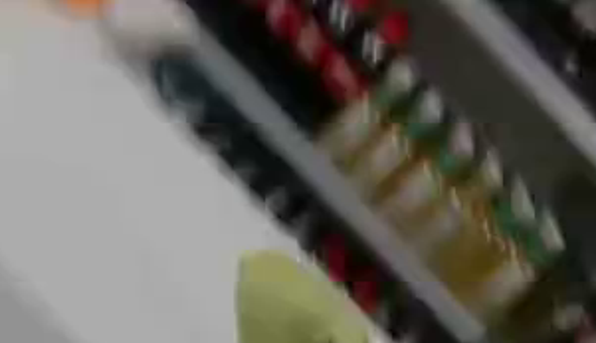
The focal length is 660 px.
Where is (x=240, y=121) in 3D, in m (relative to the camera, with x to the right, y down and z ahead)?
(-0.111, -0.095, 1.291)

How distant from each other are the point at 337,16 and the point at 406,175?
275mm

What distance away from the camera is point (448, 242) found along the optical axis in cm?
106.9

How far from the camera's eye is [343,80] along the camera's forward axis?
1.05 m

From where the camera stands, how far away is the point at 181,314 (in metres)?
0.38

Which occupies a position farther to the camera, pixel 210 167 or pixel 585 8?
pixel 585 8

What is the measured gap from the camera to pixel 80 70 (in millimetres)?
507

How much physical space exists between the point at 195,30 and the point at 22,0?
309mm

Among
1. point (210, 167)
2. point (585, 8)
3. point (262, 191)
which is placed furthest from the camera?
point (262, 191)

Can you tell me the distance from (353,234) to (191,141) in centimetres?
71.2

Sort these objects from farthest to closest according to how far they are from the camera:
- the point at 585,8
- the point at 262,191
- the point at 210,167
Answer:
1. the point at 262,191
2. the point at 585,8
3. the point at 210,167

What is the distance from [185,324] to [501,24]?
0.79 meters

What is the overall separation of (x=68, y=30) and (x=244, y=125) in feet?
2.47

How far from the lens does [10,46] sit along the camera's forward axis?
0.46 meters

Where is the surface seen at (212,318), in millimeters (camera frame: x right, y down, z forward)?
(-52, 91, 401)

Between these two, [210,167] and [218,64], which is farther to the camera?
[218,64]

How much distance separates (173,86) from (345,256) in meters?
0.44

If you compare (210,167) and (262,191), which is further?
(262,191)

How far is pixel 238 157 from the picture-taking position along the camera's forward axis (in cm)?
124.4

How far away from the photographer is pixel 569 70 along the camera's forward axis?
1031 millimetres

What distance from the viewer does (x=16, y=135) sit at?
38.6 centimetres

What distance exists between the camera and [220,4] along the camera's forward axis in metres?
1.07

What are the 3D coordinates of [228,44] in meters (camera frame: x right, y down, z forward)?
(-0.111, -0.203, 1.073)
